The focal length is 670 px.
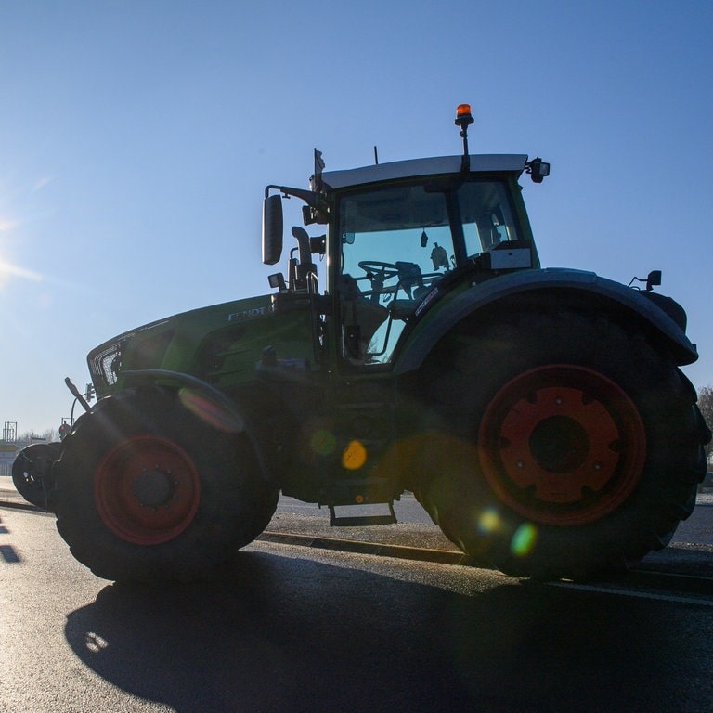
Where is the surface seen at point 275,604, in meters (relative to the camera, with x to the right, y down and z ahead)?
(-0.50, 1.52, 4.10)

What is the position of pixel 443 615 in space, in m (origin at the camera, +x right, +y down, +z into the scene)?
(0.48, 1.42, 3.68)

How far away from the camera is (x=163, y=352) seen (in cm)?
554

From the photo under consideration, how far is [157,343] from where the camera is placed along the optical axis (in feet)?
18.4

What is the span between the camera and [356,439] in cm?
430

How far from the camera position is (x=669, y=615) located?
355cm

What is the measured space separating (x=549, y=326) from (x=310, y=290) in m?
2.00

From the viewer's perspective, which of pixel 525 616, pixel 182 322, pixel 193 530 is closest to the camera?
pixel 525 616

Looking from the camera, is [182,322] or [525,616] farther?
[182,322]

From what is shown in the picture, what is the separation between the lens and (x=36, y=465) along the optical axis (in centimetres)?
605

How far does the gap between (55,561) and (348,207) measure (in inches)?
159

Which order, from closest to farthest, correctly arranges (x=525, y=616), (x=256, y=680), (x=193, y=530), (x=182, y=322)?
(x=256, y=680), (x=525, y=616), (x=193, y=530), (x=182, y=322)

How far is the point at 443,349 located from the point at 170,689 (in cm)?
227

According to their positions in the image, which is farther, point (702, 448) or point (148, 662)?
point (702, 448)

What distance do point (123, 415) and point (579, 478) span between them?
2.99m

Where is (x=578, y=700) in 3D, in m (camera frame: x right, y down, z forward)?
(0.82, 1.27, 2.49)

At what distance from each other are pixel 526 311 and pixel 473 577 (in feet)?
6.49

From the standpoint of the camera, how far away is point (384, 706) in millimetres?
2502

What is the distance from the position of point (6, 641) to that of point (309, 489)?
1913 millimetres

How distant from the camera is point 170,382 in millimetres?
4824

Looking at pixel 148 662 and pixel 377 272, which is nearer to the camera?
pixel 148 662

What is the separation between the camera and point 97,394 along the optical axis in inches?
249

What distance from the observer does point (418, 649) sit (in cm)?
311
